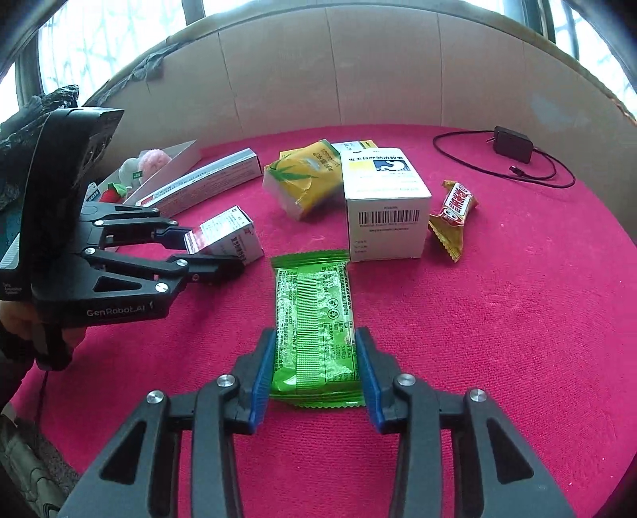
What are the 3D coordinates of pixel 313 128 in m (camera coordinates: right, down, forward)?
(-0.003, -0.268, 0.409)

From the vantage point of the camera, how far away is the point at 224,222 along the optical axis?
6.58 inches

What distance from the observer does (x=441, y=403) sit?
0.068 m

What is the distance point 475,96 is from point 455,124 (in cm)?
8.2

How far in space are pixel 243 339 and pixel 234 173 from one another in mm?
212

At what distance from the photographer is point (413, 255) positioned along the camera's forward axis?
159 millimetres

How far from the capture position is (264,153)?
352 mm

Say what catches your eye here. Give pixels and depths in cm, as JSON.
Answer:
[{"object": "open box", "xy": [175, 159], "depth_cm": 32.1}]

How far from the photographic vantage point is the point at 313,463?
0.288ft

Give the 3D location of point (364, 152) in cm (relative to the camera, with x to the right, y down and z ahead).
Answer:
(3.9, -9.4, 17.6)

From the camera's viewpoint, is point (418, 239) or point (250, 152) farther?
point (250, 152)

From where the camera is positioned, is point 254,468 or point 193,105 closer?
point 254,468

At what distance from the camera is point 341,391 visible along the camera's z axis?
0.105 m

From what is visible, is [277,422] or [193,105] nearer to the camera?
[277,422]

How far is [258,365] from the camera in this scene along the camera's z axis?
90 millimetres

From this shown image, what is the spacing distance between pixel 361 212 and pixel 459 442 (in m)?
0.123

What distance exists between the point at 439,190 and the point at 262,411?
0.240m

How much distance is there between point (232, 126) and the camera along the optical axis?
418mm
